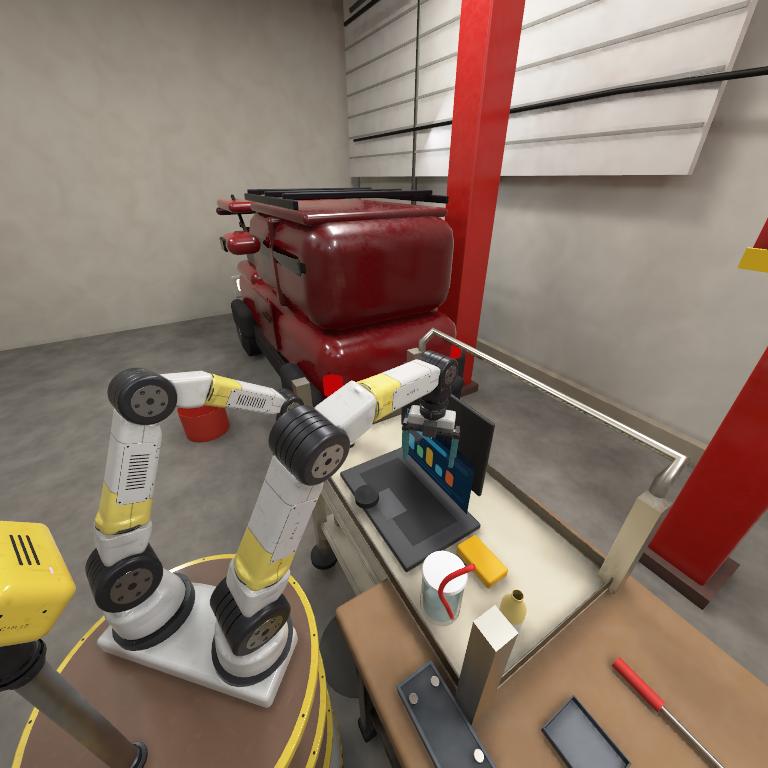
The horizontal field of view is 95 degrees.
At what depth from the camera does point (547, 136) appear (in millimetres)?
2761

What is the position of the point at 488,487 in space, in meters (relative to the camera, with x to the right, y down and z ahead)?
(0.393, 0.389, 1.323)

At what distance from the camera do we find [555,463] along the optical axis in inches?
103.14

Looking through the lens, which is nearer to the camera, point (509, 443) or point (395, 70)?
point (509, 443)

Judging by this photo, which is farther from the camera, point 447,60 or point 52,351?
point 52,351

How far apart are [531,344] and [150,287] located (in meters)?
4.98

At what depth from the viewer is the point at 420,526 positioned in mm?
1149

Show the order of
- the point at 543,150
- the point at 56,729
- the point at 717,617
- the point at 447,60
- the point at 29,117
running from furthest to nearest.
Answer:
the point at 29,117, the point at 447,60, the point at 543,150, the point at 717,617, the point at 56,729

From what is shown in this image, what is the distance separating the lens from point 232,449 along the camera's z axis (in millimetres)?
2759

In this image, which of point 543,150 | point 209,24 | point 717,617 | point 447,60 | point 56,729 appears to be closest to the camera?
point 56,729

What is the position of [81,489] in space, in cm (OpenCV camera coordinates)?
(-206.8, 72.1, 240.6)

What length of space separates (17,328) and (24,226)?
4.044 feet

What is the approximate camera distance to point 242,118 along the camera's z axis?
4571mm

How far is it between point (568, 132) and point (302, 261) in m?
2.25

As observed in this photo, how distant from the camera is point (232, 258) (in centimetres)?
521.6

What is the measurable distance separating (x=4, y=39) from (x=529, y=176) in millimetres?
5167

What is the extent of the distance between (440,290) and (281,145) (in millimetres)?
4052

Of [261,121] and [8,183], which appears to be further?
[261,121]

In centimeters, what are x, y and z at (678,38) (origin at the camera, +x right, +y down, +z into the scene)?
(167.2, -196.2, 199.8)

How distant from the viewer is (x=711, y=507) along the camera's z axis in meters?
1.62

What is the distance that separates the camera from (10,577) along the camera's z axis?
0.37m

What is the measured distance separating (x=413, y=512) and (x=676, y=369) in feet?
8.25

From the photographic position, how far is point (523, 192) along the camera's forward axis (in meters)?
3.24
